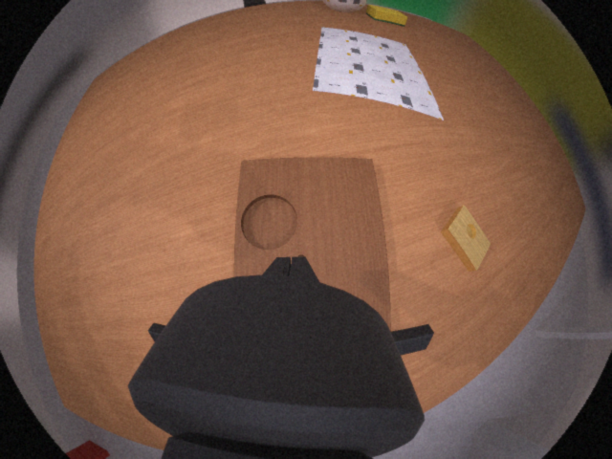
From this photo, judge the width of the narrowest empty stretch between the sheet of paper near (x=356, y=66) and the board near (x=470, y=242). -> About 156 millimeters
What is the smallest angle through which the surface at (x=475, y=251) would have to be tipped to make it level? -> About 0 deg
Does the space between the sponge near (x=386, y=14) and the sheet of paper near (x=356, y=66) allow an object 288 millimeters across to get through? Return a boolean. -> False
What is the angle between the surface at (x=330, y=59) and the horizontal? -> About 0 deg
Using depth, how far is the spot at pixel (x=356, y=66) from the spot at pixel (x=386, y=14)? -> About 406 millimeters
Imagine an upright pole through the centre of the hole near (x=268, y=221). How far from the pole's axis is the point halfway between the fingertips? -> About 48 millimeters
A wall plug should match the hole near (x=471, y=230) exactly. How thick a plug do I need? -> About 18 millimeters
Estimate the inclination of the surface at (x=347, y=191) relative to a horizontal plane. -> About 0 deg
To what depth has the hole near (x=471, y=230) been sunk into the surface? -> About 7 millimeters
